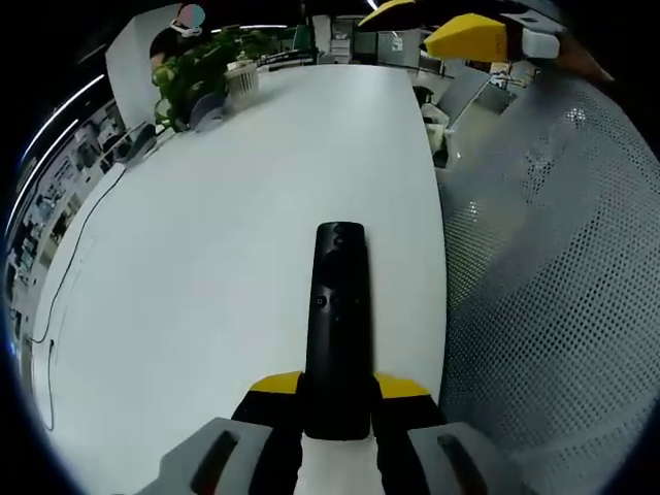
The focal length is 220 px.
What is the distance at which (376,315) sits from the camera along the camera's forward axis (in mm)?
144

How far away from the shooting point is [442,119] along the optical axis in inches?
27.51

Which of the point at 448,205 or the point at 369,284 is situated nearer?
the point at 369,284

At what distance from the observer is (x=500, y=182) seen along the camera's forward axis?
140 millimetres

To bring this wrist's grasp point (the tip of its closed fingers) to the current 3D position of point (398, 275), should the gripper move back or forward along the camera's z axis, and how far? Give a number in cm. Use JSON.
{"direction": "forward", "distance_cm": 3.5}

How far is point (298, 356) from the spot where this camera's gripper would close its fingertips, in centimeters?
2.7

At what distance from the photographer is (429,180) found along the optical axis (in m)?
0.219

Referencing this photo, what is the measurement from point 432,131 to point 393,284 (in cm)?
86.8

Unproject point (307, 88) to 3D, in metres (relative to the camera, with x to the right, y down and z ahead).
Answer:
(-0.103, -0.536, 0.484)

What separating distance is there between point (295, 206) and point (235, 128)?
1.008 ft

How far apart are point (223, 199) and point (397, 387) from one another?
24.2cm

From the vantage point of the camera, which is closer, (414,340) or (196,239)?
(414,340)

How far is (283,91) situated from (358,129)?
1.402ft

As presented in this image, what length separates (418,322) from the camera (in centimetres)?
14.0

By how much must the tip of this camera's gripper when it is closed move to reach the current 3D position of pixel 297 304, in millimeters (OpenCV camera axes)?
(-29, -24, 25)

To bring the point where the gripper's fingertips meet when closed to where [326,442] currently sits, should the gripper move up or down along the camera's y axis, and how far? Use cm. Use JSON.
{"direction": "down", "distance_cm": 5.7}

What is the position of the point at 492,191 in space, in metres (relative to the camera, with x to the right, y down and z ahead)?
(0.131, -0.066, 0.149)

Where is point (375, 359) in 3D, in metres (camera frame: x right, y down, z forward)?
(0.021, 0.059, 0.129)

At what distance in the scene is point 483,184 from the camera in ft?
0.527

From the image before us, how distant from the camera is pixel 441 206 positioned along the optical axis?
0.210m

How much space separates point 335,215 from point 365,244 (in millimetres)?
46

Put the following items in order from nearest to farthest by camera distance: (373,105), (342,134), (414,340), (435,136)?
(414,340), (342,134), (373,105), (435,136)

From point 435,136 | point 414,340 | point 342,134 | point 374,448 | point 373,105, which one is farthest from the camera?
point 435,136

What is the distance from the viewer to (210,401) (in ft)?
0.362

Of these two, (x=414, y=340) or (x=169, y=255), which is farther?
(x=169, y=255)

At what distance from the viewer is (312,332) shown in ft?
0.405
